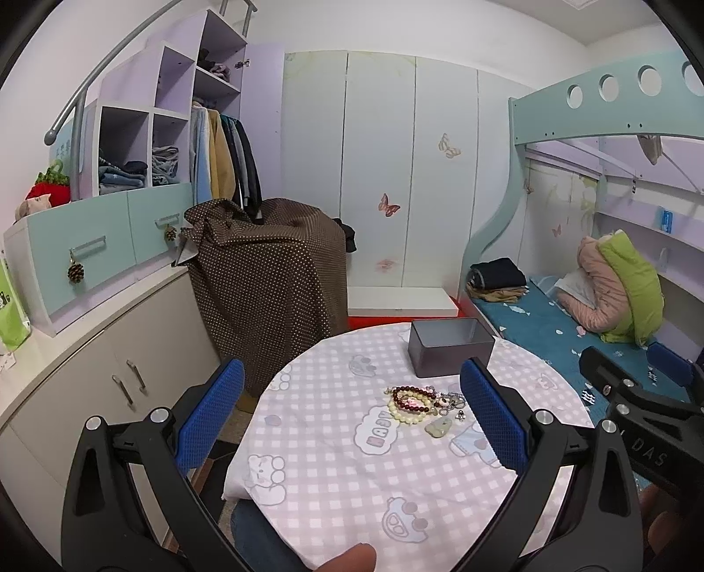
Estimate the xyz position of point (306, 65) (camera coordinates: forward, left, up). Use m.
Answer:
(1.187, 0.267, 1.272)

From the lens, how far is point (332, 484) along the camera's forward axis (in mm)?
258

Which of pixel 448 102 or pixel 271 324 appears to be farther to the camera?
pixel 448 102

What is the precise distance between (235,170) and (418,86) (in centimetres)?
112.0

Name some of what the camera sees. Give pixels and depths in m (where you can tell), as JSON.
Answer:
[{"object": "dark red bead bracelet", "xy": [411, 394]}, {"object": "pale jade pendant", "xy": [438, 428], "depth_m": 0.334}, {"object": "table", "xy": [334, 461], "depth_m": 0.291}, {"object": "open grey box", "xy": [448, 352], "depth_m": 0.430}, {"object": "brown dotted cover", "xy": [268, 281], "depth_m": 0.856}]

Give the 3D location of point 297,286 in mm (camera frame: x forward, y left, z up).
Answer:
(836, 172, -10)

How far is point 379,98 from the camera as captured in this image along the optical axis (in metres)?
1.270

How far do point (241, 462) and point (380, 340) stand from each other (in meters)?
0.371

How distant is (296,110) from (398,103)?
1.914 ft

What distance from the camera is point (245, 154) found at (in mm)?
1189

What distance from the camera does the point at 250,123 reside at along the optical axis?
1.249 m

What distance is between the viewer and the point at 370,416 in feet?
1.211

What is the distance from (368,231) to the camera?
1560 millimetres

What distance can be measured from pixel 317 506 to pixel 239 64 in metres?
1.866

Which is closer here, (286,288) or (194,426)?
(194,426)

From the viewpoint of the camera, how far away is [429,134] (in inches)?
52.61

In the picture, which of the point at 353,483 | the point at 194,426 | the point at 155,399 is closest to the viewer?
the point at 194,426

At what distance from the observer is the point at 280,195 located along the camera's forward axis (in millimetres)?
1452
